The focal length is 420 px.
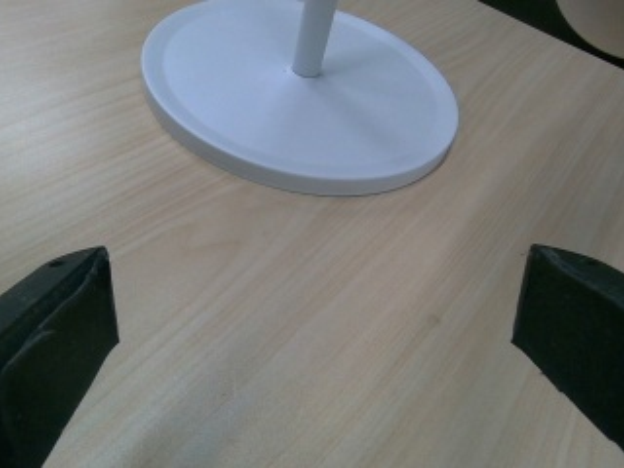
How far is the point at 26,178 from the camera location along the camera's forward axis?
18.1cm

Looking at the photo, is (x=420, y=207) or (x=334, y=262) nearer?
(x=334, y=262)

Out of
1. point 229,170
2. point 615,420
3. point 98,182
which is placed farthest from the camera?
point 229,170

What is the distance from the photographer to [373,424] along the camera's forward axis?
0.154 m

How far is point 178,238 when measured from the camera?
0.597ft

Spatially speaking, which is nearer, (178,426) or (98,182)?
(178,426)

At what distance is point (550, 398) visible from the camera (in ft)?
0.589

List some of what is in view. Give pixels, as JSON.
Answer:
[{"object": "ladle bowl", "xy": [621, 24]}]

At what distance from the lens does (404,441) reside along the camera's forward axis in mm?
153

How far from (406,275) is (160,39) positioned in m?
0.207

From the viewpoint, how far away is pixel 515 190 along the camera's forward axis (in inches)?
10.45

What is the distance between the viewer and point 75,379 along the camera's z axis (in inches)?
2.77

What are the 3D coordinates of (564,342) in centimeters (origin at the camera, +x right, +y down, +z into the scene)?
(4.7, 2.0, 8.3)

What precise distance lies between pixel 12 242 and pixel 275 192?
119 mm

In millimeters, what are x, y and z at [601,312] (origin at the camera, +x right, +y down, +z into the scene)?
(48, 13, 75)

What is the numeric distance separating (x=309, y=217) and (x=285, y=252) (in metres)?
0.026

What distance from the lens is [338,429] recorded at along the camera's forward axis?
0.490 feet

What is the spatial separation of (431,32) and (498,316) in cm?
28.4
